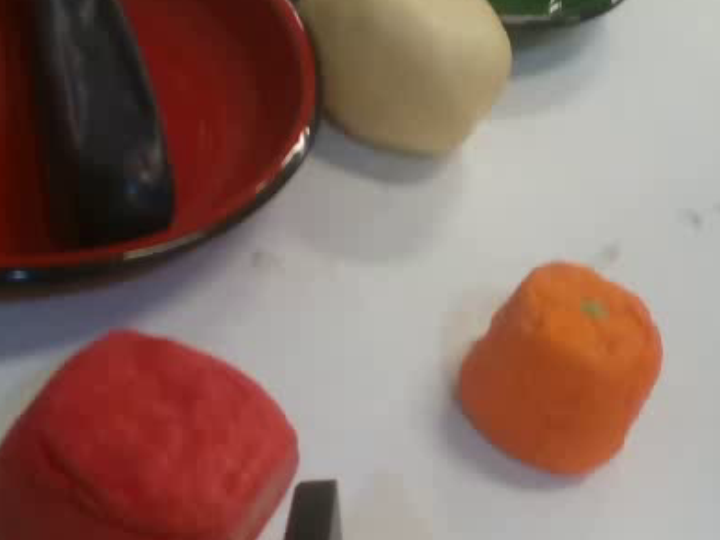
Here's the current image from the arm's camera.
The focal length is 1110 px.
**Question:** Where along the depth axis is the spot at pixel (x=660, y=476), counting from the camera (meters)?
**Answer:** ~0.384 meters.

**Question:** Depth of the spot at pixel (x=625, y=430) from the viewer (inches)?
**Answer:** ~14.4 inches.

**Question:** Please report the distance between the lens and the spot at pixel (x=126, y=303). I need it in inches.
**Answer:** ~14.7 inches.

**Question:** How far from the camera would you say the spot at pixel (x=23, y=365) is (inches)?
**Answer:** ~13.6 inches.

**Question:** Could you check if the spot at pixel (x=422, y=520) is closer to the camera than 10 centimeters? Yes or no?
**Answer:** No.

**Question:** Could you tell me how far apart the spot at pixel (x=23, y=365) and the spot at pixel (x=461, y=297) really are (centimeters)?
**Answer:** ~16.0 centimeters.

